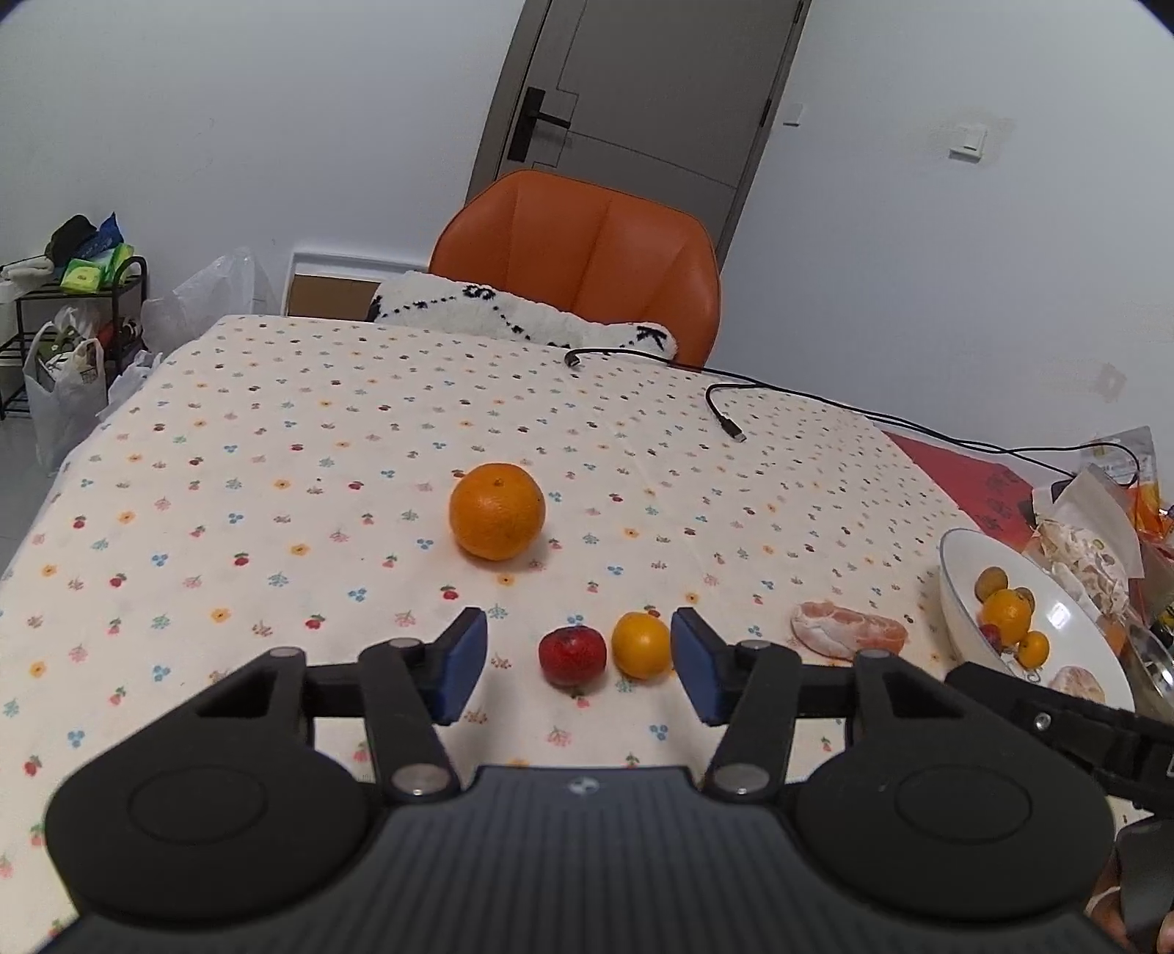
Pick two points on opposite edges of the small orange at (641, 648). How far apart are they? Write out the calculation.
True size ≈ 2.7 cm
Edge pixels: (639, 612), (643, 681)
Apparent size = √((643 - 639)² + (681 - 612)²) = 69 px
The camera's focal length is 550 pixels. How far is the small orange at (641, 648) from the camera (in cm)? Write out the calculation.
Depth = focal length × true size / apparent size = 550 × 2.7 / 69 = 21.5 cm
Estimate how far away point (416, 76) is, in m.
1.169
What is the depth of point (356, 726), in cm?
15.3
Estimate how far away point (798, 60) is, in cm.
130.6
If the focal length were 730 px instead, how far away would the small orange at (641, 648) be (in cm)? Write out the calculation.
Depth = focal length × true size / apparent size = 730 × 2.7 / 69 = 28.6 cm
